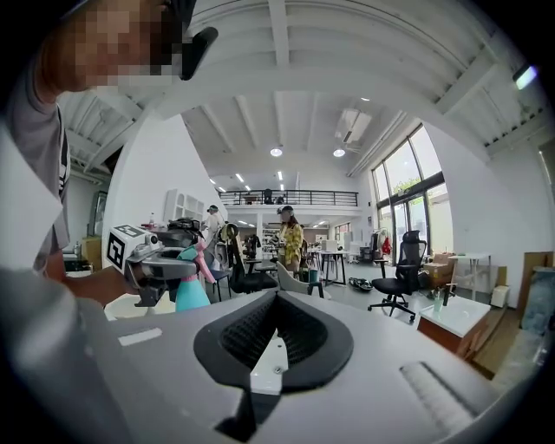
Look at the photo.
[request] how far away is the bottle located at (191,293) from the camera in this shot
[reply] ~0.185 meters
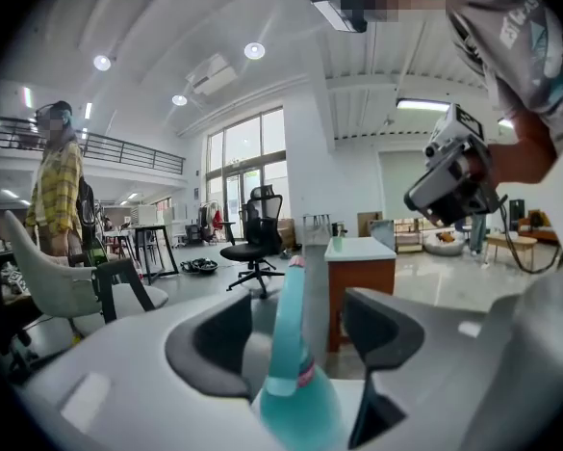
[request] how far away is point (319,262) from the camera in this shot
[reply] ~2.284 meters
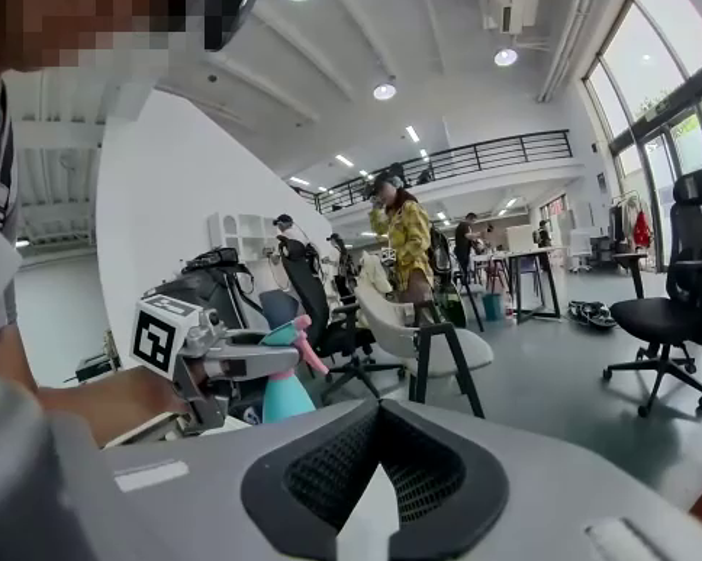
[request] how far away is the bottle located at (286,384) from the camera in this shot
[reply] ~0.237 meters
